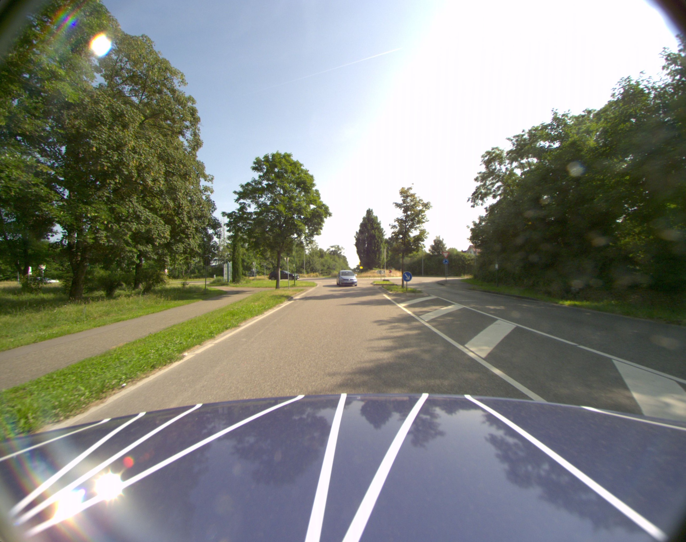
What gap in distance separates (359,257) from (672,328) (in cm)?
3668

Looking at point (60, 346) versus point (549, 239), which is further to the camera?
point (549, 239)

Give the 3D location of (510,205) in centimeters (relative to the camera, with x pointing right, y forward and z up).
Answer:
(1214, 1756, 496)

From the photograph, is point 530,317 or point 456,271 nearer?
point 530,317

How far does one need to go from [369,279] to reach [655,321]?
2918 centimetres

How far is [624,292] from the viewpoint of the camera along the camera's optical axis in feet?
37.7

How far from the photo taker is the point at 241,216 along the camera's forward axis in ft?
61.2

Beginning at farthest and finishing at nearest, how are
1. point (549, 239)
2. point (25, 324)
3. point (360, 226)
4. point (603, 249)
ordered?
point (360, 226) > point (549, 239) > point (603, 249) > point (25, 324)

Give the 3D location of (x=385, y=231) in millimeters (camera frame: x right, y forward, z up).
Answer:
(7203, 41849, 7355)

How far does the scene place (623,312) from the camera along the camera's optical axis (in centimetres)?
837

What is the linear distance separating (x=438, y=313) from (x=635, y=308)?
833cm

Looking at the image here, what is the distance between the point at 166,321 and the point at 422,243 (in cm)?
1365

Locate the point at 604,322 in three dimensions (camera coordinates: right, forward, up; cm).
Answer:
(821, 759, -153)

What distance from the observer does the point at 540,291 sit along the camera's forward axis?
14.9 metres

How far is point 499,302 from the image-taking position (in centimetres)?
1189

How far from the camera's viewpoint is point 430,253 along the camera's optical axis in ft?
192

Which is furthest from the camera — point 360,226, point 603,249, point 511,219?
point 360,226

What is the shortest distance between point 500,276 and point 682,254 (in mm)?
10545

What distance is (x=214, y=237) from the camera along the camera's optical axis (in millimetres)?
15923

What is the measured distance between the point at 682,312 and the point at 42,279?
110 ft

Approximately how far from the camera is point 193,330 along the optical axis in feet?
22.7

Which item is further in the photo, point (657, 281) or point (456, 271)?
point (456, 271)

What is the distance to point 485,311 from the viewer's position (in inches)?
366
